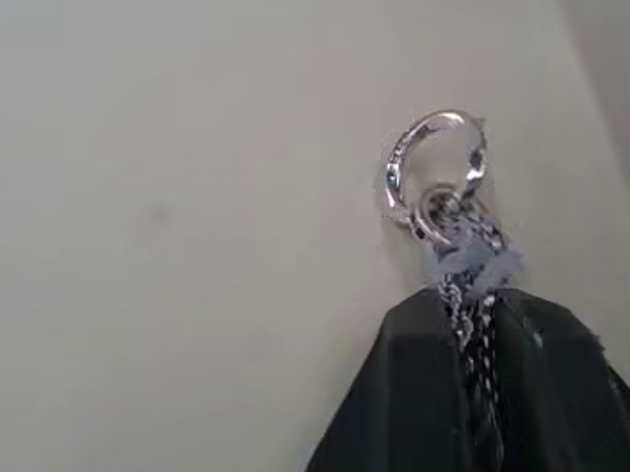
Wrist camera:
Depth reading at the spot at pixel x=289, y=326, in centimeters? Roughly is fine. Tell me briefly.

The spot at pixel x=289, y=326 sits about 10 cm away.

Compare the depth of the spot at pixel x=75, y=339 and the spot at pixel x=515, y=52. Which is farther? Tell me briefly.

The more distant is the spot at pixel x=515, y=52.

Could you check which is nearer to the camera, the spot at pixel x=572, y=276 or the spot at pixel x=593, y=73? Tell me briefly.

Looks like the spot at pixel x=572, y=276.

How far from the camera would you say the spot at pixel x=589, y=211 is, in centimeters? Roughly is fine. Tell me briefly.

Approximately 11 cm.

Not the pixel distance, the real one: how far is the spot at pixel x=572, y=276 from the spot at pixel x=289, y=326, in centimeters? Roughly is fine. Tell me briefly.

4 cm

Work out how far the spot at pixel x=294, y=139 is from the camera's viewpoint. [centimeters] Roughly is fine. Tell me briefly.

The camera is 12 cm from the spot at pixel x=294, y=139.

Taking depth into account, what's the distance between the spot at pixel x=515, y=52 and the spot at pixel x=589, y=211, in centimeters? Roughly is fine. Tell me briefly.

About 4 cm.

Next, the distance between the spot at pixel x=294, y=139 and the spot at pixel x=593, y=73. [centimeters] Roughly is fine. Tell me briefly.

It comes to 6 cm.

